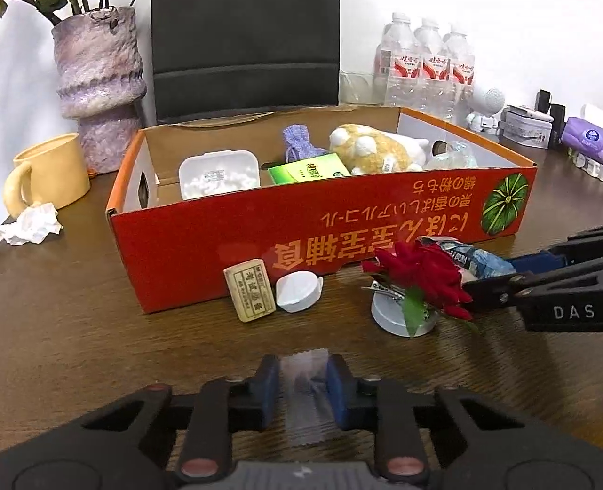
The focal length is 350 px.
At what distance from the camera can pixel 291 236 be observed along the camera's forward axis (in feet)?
0.68

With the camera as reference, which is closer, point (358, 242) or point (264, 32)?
point (358, 242)

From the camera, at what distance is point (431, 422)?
3.37 inches

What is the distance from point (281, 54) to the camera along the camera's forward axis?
1.406 feet

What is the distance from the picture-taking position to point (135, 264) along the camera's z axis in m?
0.18

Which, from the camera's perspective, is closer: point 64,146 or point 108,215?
point 108,215

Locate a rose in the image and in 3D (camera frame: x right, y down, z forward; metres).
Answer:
[419,274], at (0.057, 0.014, 0.164)

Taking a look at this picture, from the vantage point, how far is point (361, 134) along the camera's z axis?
339 millimetres

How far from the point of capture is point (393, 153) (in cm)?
30.7

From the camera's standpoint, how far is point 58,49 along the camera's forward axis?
336mm

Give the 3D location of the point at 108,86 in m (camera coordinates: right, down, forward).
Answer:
(-0.254, -0.217, 0.383)

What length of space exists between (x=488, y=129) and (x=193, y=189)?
24.53 inches

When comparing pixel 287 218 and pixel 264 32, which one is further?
pixel 264 32

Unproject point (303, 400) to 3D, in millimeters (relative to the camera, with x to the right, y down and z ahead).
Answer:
(1, 62, 130)

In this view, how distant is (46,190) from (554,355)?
0.51 m

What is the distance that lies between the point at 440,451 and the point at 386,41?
2.051 feet

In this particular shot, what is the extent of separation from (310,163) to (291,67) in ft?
0.70

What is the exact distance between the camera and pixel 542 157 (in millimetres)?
575

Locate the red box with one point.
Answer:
[320, 241]
